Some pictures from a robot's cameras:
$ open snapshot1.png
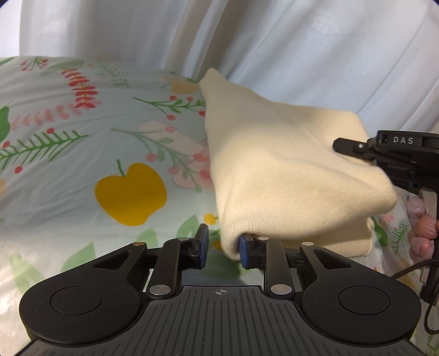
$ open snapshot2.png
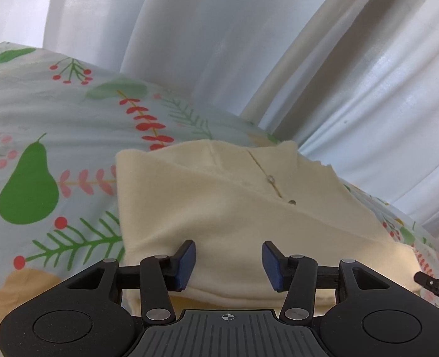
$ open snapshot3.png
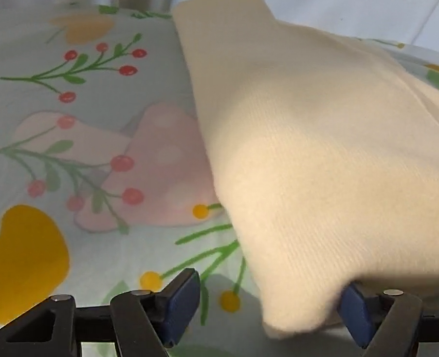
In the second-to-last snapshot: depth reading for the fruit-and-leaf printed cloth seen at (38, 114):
194 mm.
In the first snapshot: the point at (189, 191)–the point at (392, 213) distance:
446 mm.
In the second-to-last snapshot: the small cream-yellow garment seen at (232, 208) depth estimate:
193 mm.
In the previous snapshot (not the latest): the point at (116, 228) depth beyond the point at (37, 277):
55 mm.
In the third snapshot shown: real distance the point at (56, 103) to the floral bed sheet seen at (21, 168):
59 mm.
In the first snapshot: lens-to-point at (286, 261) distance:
79 mm.
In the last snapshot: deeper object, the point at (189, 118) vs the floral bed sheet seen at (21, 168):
The point at (189, 118).
